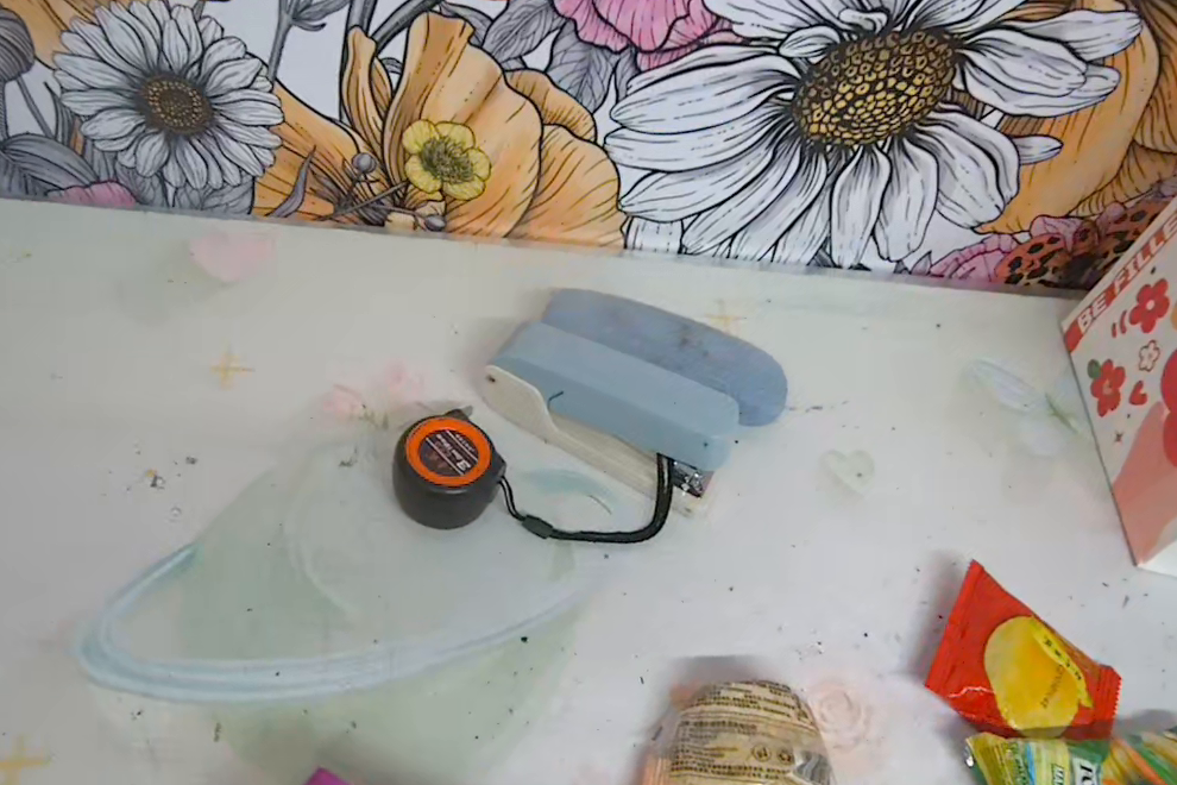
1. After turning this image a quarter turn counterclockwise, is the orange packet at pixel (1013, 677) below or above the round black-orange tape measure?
above
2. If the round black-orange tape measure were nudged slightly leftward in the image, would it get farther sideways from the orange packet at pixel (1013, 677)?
yes
